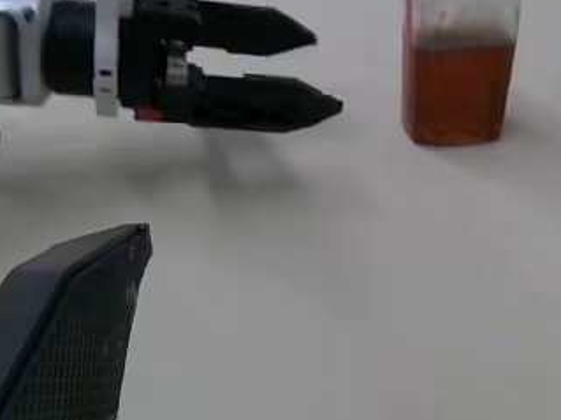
- The drink @ (x=456, y=69) — how wide is it in reality? Reply in plain English.
- To grasp the drink @ (x=456, y=69), the gripper must open about 5.8 centimetres.
- From where this photo was taken, how far away is the drink @ (x=456, y=69)? Reply in plain English.
- The range from the camera to the drink @ (x=456, y=69) is 38.9 centimetres.
